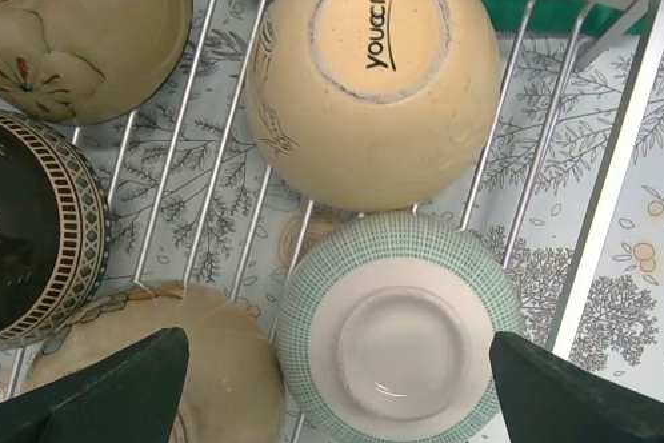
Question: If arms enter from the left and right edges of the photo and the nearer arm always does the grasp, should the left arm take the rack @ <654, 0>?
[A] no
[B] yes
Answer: A

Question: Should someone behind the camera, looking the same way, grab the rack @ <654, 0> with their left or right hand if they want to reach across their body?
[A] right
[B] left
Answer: B

